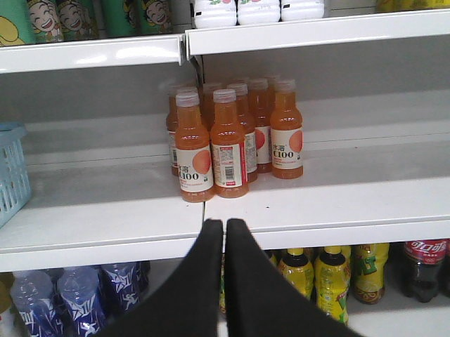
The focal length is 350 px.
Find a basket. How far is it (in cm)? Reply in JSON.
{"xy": [15, 182], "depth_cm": 63.9}
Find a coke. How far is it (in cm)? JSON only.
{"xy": [424, 255], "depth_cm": 71.1}
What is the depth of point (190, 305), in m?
0.068
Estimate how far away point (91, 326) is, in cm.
67.7
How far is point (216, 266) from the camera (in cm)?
8.6
